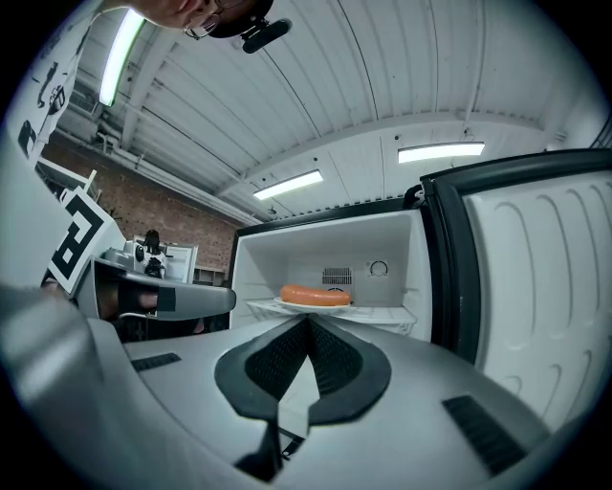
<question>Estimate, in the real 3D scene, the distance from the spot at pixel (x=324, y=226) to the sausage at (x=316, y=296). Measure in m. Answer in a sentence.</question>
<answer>Going straight from the spot at pixel (x=324, y=226) to the sausage at (x=316, y=296) covers 0.13 metres.</answer>
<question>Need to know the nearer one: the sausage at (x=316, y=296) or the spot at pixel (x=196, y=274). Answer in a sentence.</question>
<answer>Between the sausage at (x=316, y=296) and the spot at pixel (x=196, y=274), the one closer to the camera is the sausage at (x=316, y=296).</answer>
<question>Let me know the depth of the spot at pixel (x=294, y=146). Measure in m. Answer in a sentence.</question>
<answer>Seen from the camera, the spot at pixel (x=294, y=146) lies at a depth of 1.75 metres.</answer>
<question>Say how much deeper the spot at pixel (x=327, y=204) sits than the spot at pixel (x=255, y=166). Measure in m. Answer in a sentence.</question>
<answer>Taking the spot at pixel (x=255, y=166) as the reference, the spot at pixel (x=327, y=204) is farther away by 1.10 metres.</answer>
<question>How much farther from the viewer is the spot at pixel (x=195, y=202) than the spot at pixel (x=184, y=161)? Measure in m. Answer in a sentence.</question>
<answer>Measured from the camera, the spot at pixel (x=195, y=202) sits behind the spot at pixel (x=184, y=161) by 0.51 metres.</answer>
